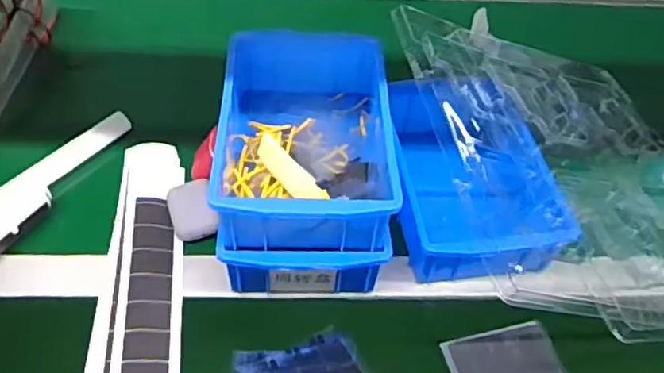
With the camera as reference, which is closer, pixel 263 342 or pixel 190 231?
pixel 263 342

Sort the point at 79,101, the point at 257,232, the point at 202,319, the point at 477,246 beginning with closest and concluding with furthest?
1. the point at 257,232
2. the point at 202,319
3. the point at 477,246
4. the point at 79,101

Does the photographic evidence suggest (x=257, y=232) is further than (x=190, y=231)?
No

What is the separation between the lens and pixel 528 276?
529mm

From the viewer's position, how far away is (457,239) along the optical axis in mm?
556

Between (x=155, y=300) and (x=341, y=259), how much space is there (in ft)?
0.51

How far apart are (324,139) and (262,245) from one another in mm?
122

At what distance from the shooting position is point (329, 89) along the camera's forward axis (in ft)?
1.86

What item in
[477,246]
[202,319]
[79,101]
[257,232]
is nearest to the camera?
[257,232]

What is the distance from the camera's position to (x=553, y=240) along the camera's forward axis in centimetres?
50.0

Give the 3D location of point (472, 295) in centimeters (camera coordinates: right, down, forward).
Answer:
(11.4, 8.8, 48.7)

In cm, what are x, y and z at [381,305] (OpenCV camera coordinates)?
(4.3, 10.3, 51.9)

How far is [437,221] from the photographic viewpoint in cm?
57.7

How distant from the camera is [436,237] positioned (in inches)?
22.37

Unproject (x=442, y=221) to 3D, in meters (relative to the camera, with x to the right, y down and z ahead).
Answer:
(0.106, 0.034, 0.575)

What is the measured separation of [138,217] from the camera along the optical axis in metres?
0.53

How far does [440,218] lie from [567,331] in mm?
150

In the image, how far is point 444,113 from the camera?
582 mm

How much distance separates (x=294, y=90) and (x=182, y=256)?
18.3 centimetres

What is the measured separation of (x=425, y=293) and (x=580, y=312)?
122mm

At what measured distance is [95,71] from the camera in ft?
2.29

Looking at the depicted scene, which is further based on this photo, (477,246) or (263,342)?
(477,246)

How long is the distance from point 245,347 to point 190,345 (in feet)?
0.14
